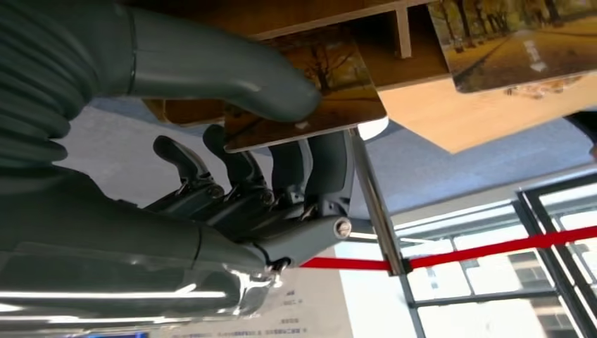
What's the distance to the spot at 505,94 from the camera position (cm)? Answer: 37.1
